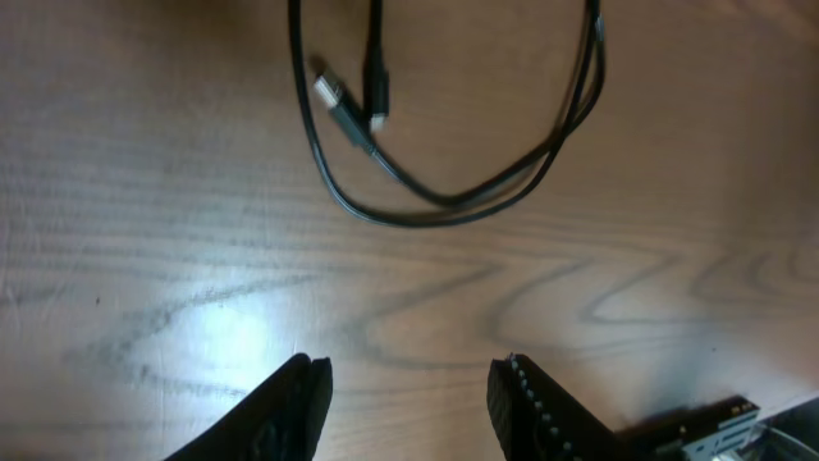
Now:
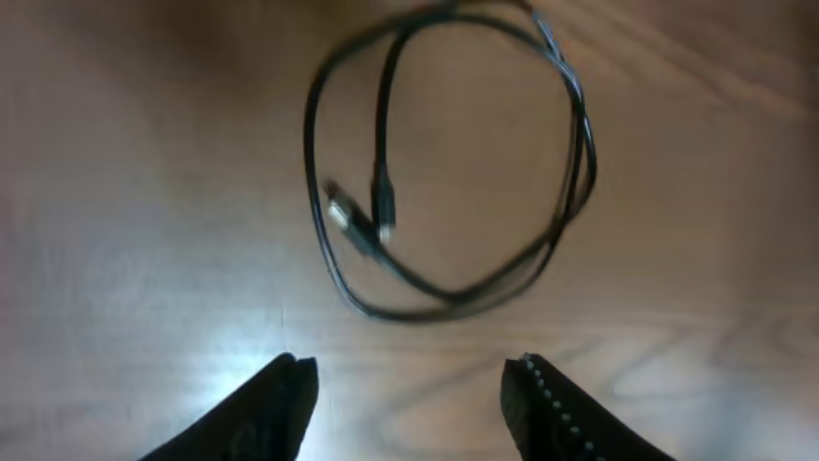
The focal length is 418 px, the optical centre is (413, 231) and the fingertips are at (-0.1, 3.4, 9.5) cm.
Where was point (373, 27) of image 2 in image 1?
out of view
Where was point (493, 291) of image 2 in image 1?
[487, 199]
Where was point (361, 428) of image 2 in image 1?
[346, 331]
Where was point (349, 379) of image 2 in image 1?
[336, 280]
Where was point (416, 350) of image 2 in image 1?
[405, 254]
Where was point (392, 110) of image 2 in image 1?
out of view
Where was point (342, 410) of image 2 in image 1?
[327, 312]
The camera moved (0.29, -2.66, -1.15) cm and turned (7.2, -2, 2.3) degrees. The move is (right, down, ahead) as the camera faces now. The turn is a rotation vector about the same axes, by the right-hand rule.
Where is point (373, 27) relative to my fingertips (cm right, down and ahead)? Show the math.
Same point in image 1: out of view, so can't triangulate
Depth by eye ≈ 19.3 cm
Right of the camera = (x - centre x) · depth / focal length = (373 - 413) · 19.3 / 418 = -1.8 cm
Down from the camera = (y - centre y) · depth / focal length = (27 - 231) · 19.3 / 418 = -9.4 cm
Offset = (right, down, depth) - fingertips = (-1.8, -9.4, 19.3) - (-0.1, 3.4, 9.5) = (-1.7, -12.8, 9.8) cm
Between the fingers? no
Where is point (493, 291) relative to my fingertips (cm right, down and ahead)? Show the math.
Same point in image 1: (487, 199)
Lens distortion: small
With the camera's turn undone = (487, 199) rotated by (-7.2, 2, -2.3) degrees = (502, 248)
Parallax in y = 248 - 291 = -43 px
Pixels from centre = 248 - 231 = 17 px
Depth = (focal length · move down - pixels from centre · move ahead) / parallax = (418 · (-2.66) - 17 · (-1.15)) / (-43) = (-1111.88 - (-19.55)) / (-43) = -1092.33 / (-43) = 25.4 cm
Right of the camera = (x - centre x) · depth / focal length = (493 - 413) · 25.4 / 418 = 4.9 cm
Down from the camera = (y - centre y) · depth / focal length = (291 - 231) · 25.4 / 418 = 3.6 cm
Offset = (right, down, depth) - fingertips = (4.9, 3.6, 25.4) - (-0.1, 3.4, 9.5) = (5.0, 0.2, 15.9) cm
Between the fingers? no
